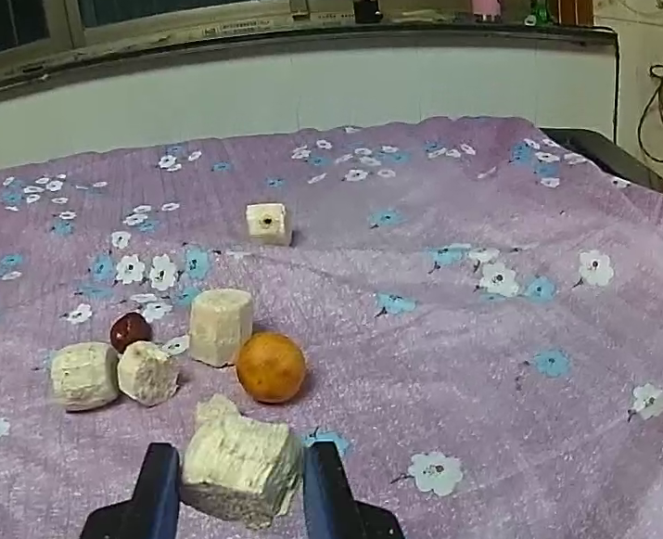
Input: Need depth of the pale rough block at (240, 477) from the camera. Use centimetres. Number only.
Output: 10.6
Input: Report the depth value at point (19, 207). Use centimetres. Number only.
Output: 51.4
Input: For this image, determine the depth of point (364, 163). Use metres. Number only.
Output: 0.540
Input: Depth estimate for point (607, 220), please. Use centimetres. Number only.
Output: 35.2
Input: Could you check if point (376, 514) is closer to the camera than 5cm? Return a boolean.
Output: False
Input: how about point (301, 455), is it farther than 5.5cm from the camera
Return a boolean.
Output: True
